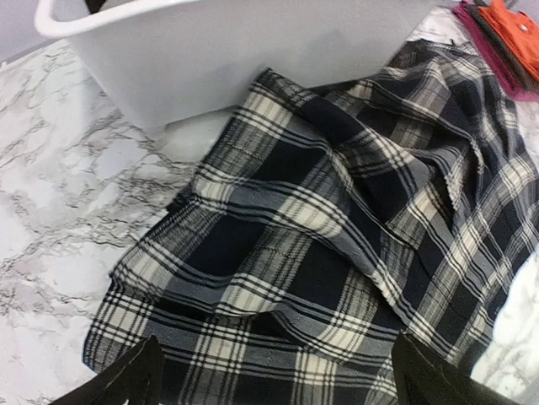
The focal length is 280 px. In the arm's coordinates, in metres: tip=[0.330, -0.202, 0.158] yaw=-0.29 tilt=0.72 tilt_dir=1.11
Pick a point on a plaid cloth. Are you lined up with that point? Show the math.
Plaid cloth: pixel (365, 213)
Where the gripper would land, going straight down: (255, 320)
Offset right in the picture ≈ 0.087 m
Offset up in the picture ≈ 0.080 m
Picture right, in the arm's axes = (cos(yaw), sin(yaw)) = (cos(-0.29), sin(-0.29)) = (0.958, -0.286)
Picture up, in the arm's axes = (-sin(yaw), cos(yaw)) = (0.286, 0.958)
Move = offset right × picture right + offset up × picture up = 0.087 × (0.958, -0.286) + 0.080 × (0.286, 0.958) = (0.106, 0.052) m
Goal = tip + move = (0.330, -0.202) + (0.106, 0.052) = (0.436, -0.150) m
Distance to move = √(0.106² + 0.052²) = 0.118 m
Lined up (within 0.02 m)? 0.118 ≥ 0.02, so no
